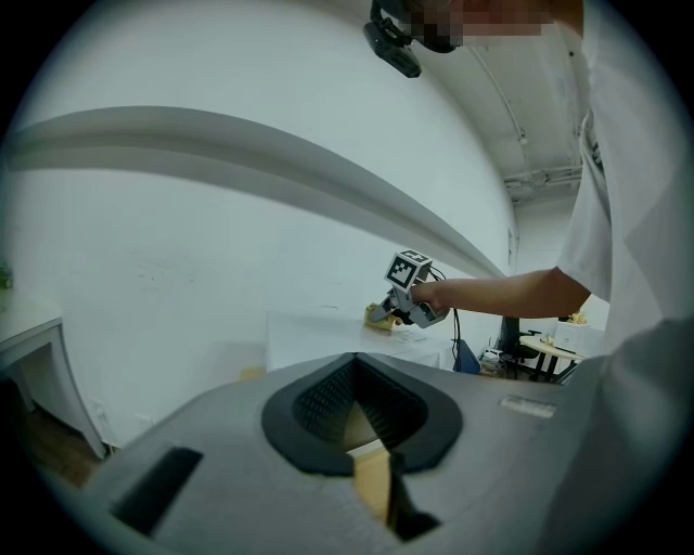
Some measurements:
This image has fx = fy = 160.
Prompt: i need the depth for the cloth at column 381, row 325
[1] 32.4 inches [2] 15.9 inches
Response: [2]

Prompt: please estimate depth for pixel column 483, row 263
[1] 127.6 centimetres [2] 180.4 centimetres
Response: [1]

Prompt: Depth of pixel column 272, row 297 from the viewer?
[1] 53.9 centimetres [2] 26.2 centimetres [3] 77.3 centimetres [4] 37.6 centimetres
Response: [1]

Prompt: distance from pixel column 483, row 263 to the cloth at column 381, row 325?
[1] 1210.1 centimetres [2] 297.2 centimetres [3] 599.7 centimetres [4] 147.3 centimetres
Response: [4]

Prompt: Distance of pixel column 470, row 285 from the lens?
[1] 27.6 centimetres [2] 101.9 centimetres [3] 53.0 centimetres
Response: [1]

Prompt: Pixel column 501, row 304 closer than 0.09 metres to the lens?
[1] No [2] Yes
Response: [1]

